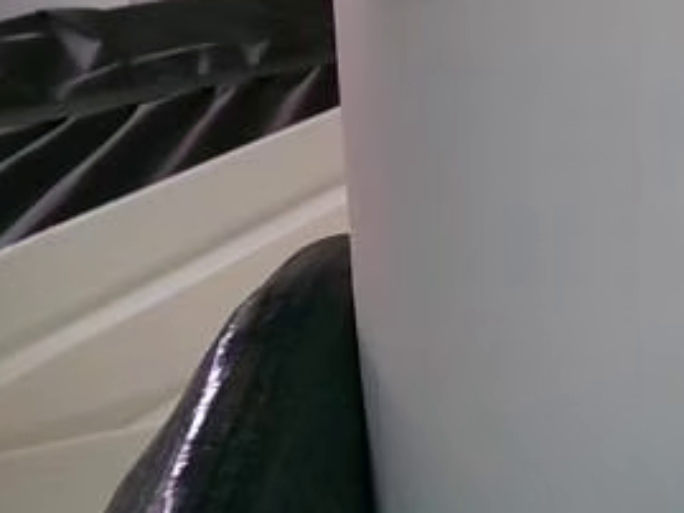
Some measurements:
Work out how far the surface at (547, 87) is from the camera's viewpoint. Give it in m.
Answer:
I'd say 0.066 m.
Depth reading at the surface at (212, 242)? Give it in m.
Answer:
Depth: 0.341 m.
What depth does the camera see the surface at (448, 82) at? Give it in m.
Answer:
It's about 0.068 m away.
Can you measure the surface at (235, 265) to the surface at (448, 82)? Give it in m.
Answer:
Just about 0.268 m.
Give me the range from the camera to the surface at (382, 250). Give it in m.
Answer:
Roughly 0.074 m from the viewpoint.
